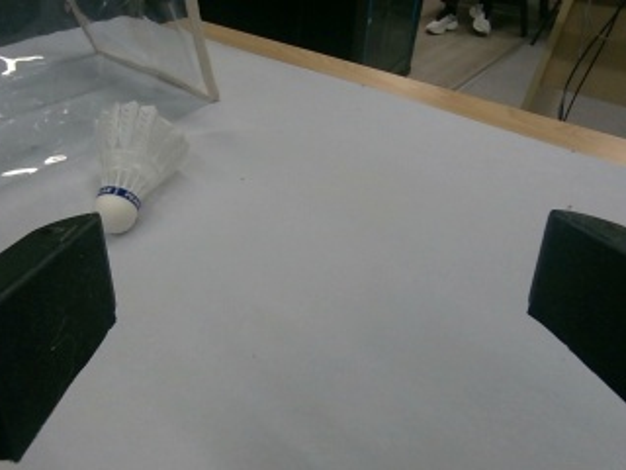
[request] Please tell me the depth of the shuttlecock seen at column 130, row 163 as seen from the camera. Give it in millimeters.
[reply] 264 mm
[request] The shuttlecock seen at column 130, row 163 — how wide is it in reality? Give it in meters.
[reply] 0.050 m
